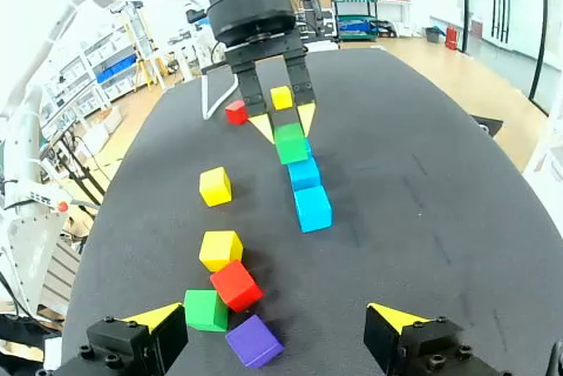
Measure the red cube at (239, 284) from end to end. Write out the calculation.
Real size ≈ 3.0 cm
Edge pixels: (220, 298), (250, 276)
Size in pixels = sqrt((250 - 220)^2 + (298 - 276)^2) = 37 px
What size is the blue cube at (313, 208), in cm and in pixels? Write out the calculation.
Real size ≈ 4.0 cm
Edge pixels: (308, 188), (318, 228)
Size in pixels = sqrt((318 - 308)^2 + (228 - 188)^2) = 41 px
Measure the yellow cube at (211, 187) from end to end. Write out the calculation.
Real size ≈ 3.5 cm
Edge pixels: (199, 191), (229, 183)
Size in pixels = sqrt((229 - 199)^2 + (191 - 183)^2) = 31 px
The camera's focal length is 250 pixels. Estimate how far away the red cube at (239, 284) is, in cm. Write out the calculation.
Distance = focal length * real size / size in pixels = 250 * 3.0 / 37 = 20.3 cm
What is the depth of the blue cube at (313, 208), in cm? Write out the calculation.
Distance = focal length * real size / size in pixels = 250 * 4.0 / 41 = 24.4 cm
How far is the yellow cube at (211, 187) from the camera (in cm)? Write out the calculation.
Distance = focal length * real size / size in pixels = 250 * 3.5 / 31 = 28.2 cm
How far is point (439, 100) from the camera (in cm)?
36.6
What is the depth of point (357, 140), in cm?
32.2
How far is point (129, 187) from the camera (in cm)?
35.5
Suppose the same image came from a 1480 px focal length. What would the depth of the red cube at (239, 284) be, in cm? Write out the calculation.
Distance = focal length * real size / size in pixels = 1480 * 3.0 / 37 = 120.0 cm
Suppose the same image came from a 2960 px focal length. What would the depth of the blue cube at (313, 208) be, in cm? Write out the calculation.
Distance = focal length * real size / size in pixels = 2960 * 4.0 / 41 = 288.8 cm
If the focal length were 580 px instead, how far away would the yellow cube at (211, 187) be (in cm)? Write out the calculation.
Distance = focal length * real size / size in pixels = 580 * 3.5 / 31 = 65.5 cm
